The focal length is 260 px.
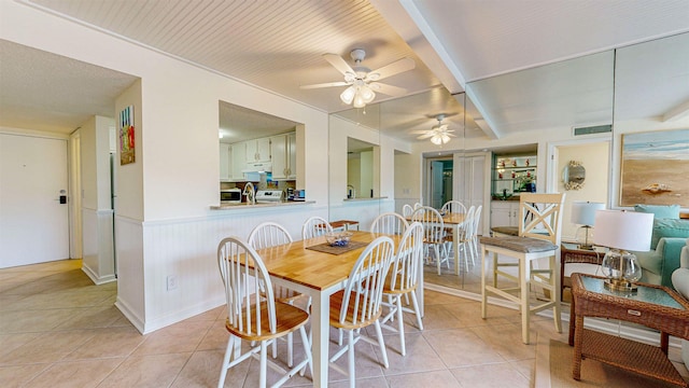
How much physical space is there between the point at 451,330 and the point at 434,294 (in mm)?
747

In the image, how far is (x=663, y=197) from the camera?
2.23 metres

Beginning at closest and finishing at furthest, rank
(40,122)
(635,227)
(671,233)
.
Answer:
(635,227), (671,233), (40,122)

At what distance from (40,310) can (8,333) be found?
0.43 metres

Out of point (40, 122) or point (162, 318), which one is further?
point (40, 122)

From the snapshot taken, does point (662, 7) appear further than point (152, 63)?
No

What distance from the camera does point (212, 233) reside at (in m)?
2.60

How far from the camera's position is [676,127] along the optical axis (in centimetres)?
213

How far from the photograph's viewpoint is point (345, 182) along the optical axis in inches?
161

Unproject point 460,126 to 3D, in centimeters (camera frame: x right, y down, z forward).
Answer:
(141, -82, 314)

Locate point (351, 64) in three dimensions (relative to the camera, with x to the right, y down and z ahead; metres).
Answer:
(0.06, -1.20, 2.38)

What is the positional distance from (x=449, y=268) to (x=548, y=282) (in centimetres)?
124

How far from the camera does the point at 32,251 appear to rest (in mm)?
3955

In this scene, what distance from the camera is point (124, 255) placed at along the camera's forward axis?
8.05ft

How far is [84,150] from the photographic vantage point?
11.7ft

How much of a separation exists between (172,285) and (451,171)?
3.22m

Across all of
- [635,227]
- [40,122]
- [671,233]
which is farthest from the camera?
[40,122]

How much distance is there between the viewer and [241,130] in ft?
13.6

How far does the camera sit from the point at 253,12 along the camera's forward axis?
67.7 inches

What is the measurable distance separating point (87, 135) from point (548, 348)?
554cm

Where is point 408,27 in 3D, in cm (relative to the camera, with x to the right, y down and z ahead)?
(42, -109, 168)

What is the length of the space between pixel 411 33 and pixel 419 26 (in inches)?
2.8

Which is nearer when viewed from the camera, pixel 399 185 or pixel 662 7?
pixel 662 7
